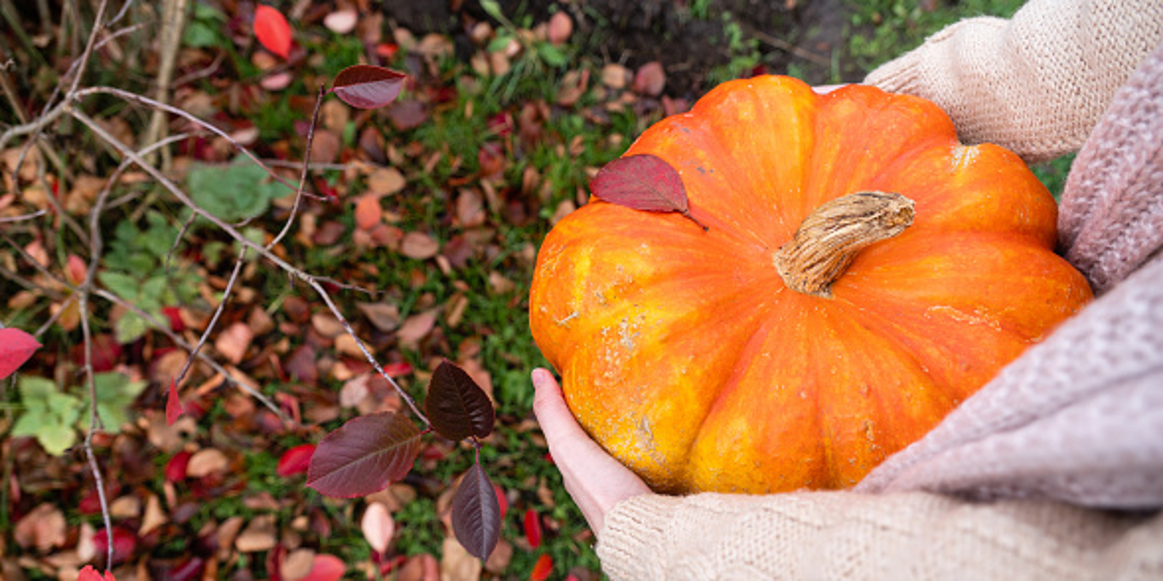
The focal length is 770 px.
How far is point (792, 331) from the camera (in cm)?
43.1
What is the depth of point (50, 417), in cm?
62.6
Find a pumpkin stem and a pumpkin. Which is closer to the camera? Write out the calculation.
Pumpkin stem: at (840, 238), depth ≈ 39.6 cm
Pumpkin: at (798, 287), depth ≈ 43.9 cm
Comparison: 39.6 < 43.9
Closer to the camera: pumpkin stem
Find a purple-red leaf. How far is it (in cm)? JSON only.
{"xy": [364, 455], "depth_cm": 43.3}
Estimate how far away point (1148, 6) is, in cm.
41.0
